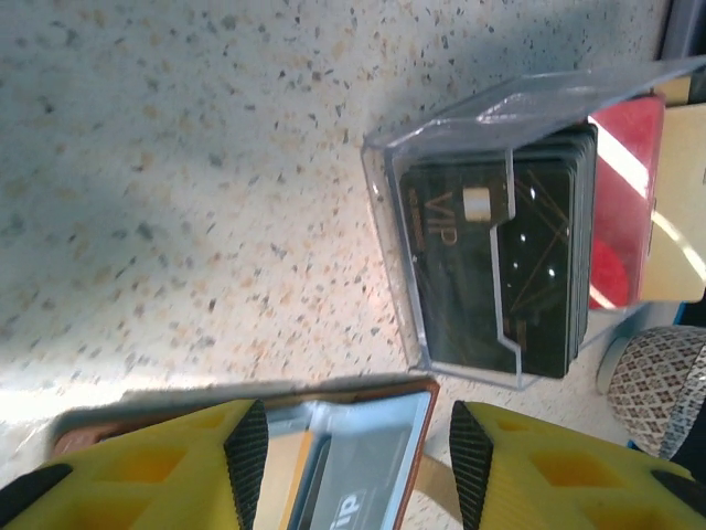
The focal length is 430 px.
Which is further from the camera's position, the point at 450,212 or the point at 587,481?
the point at 450,212

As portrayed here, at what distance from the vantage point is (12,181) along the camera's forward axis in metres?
0.092

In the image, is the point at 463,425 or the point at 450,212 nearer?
the point at 463,425

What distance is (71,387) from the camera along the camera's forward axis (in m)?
0.110

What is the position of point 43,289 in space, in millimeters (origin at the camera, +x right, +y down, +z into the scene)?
(-73, 6, 100)

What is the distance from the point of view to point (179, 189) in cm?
11.4

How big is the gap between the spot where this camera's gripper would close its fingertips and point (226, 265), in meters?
0.062

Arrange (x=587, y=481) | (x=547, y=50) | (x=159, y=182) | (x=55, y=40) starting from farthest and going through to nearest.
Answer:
(x=547, y=50)
(x=159, y=182)
(x=55, y=40)
(x=587, y=481)

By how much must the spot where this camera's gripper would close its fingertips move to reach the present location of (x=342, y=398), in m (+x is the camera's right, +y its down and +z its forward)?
(-0.005, 0.019, 0.077)

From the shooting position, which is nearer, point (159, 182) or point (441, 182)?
point (159, 182)

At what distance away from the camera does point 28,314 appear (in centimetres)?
10.0

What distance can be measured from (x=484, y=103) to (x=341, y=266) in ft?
0.274

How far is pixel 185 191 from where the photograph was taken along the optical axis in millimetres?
115

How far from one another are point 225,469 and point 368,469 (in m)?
0.130

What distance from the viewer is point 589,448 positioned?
2.66 inches

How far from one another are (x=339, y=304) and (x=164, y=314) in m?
0.062

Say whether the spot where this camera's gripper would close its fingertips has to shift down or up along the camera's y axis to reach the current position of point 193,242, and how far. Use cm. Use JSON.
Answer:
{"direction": "up", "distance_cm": 4.0}

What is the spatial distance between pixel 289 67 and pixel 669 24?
0.907ft

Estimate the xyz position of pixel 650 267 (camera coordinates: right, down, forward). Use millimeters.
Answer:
(123, 1, 176)

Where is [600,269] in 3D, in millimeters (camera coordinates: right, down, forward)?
(97, 2, 166)

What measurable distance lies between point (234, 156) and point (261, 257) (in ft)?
0.105

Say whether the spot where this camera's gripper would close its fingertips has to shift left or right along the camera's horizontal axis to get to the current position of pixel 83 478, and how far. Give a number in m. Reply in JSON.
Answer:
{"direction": "left", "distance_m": 0.039}

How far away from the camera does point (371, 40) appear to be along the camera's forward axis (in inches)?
5.43

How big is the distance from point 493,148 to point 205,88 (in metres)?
0.081

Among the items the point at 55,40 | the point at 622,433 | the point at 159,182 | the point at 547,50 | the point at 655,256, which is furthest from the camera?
the point at 622,433

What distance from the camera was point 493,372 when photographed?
6.48 inches

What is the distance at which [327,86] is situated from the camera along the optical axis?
0.435ft
